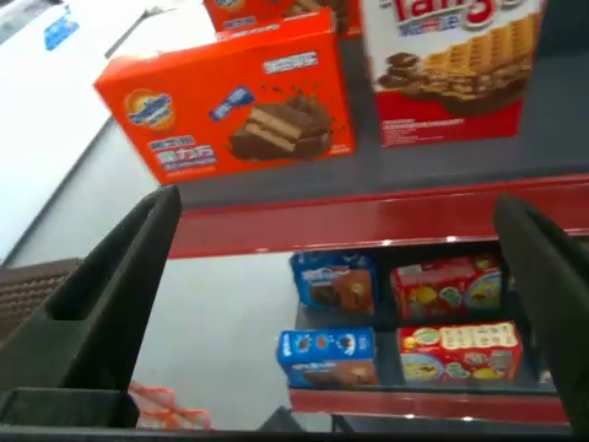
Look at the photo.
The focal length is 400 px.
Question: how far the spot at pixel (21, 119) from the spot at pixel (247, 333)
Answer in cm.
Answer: 173.9 centimetres

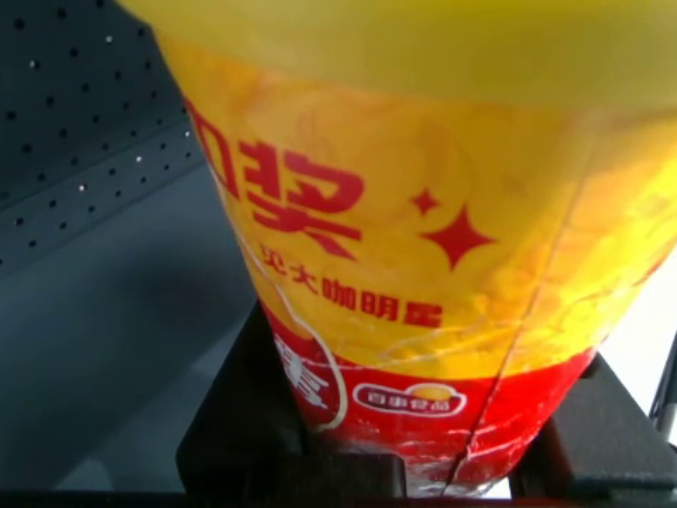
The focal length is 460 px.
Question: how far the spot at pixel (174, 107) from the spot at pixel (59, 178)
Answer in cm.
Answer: 10.5 centimetres

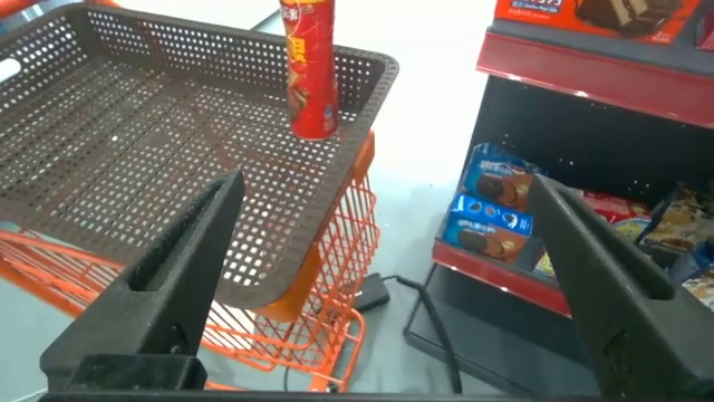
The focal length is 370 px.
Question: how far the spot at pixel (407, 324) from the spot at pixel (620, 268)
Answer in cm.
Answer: 99.9 centimetres

